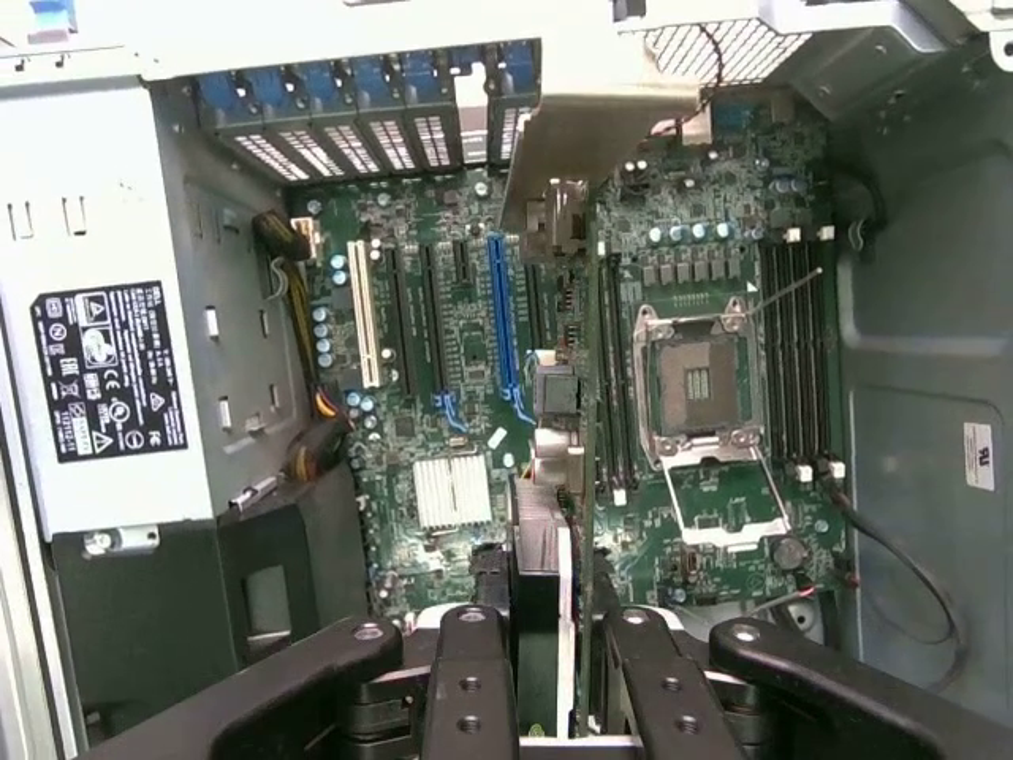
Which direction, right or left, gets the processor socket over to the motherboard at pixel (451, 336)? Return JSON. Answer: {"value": "left"}
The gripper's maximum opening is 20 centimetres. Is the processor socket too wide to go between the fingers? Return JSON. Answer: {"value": false}
